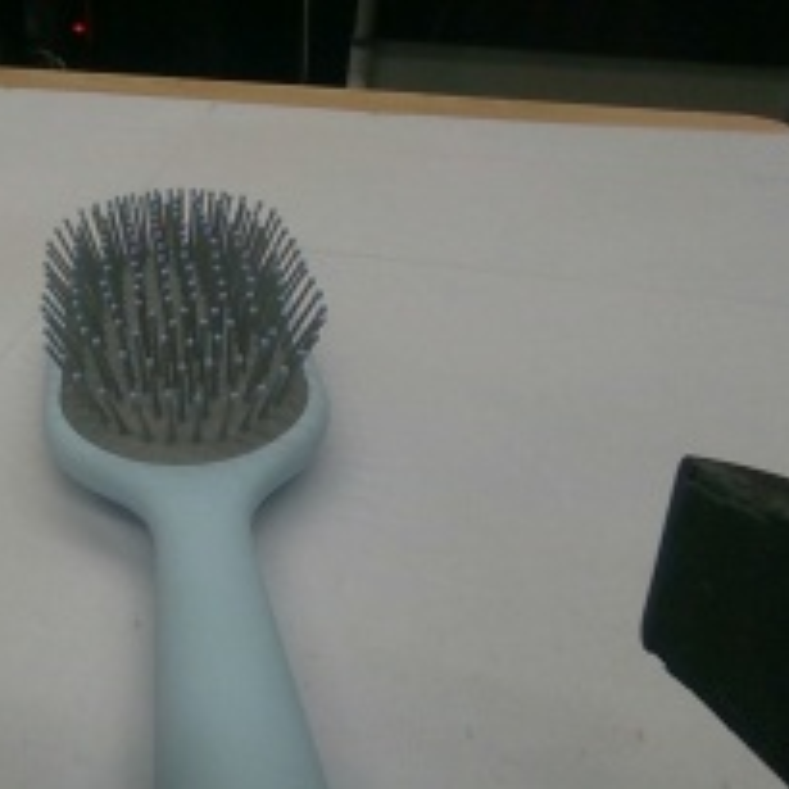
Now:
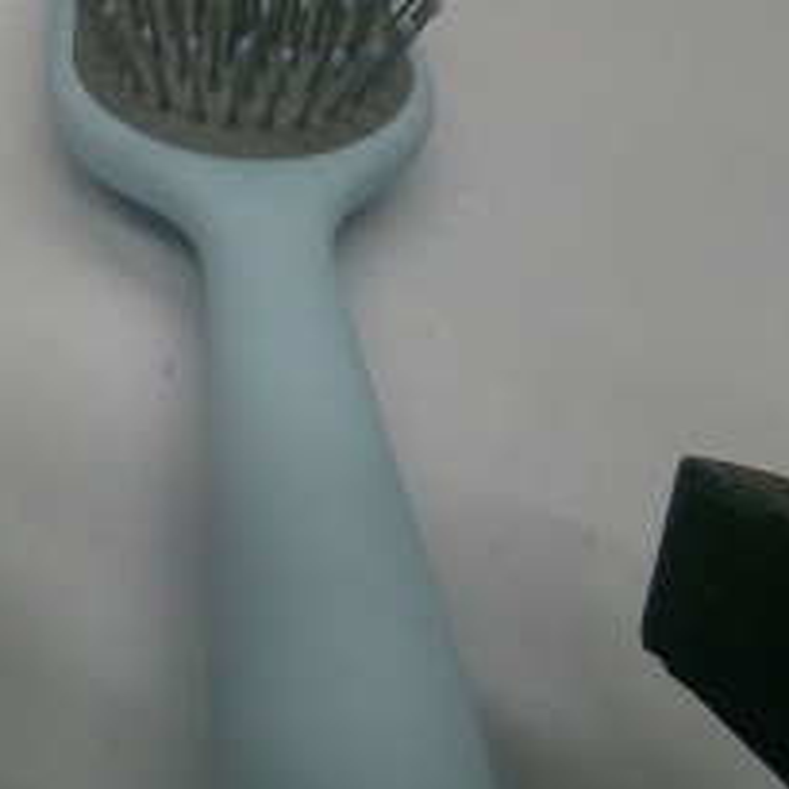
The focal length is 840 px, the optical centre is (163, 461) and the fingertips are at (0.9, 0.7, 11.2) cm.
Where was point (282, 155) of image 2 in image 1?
[209, 460]
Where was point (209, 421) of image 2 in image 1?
[161, 659]
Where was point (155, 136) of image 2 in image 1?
[117, 453]
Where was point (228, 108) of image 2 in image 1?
[168, 429]
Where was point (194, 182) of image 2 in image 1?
[145, 483]
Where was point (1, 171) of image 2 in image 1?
[11, 482]
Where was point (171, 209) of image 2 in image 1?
[131, 503]
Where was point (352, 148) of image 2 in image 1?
[262, 449]
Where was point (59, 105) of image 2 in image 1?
[51, 434]
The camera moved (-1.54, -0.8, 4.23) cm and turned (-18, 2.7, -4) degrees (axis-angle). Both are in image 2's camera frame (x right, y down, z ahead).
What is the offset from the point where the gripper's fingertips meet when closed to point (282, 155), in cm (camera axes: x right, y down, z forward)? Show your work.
In image 1: (209, 460)
Lens distortion: small
Corrected for the turn = (209, 460) rotated by (18, -2.7, 4) degrees = (180, 189)
Parallax in x = 180 - 282 = -102 px
Pixels from centre = 180 - 163 = 17 px
Depth = (focal length * move right - pixels from centre * move ahead) / parallax = (840 * (-1.54) - 17 * 4.23) / (-102) = (-1293.6 - 71.91) / (-102) = -1365.51 / (-102) = 13.4 cm
Right of the camera = (x - centre x) * depth / focal length = (282 - 163) * 13.4 / 840 = 1.9 cm
Down from the camera = (y - centre y) * depth / focal length = (155 - 461) * 13.4 / 840 = -4.9 cm
Offset = (right, down, depth) - fingertips = (1.9, -4.9, 13.4) - (0.9, 0.7, 11.2) = (1.0, -5.6, 2.2) cm
Between the fingers? no
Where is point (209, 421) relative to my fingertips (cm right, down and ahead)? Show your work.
In image 1: (161, 659)
Lens distortion: small
Corrected for the turn = (161, 659) rotated by (18, -2.7, 4) degrees = (117, 390)
Parallax in x = 117 - 209 = -92 px
Pixels from centre = 117 - 163 = -46 px
Depth = (focal length * move right - pixels from centre * move ahead) / parallax = (840 * (-1.54) - (-46) * 4.23) / (-92) = (-1293.6 - (-194.58)) / (-92) = -1099.02 / (-92) = 11.9 cm
Right of the camera = (x - centre x) * depth / focal length = (209 - 163) * 11.9 / 840 = 0.7 cm
Down from the camera = (y - centre y) * depth / focal length = (421 - 461) * 11.9 / 840 = -0.6 cm
Offset = (right, down, depth) - fingertips = (0.7, -0.6, 11.9) - (0.9, 0.7, 11.2) = (-0.2, -1.3, 0.7) cm
Between the fingers? maybe
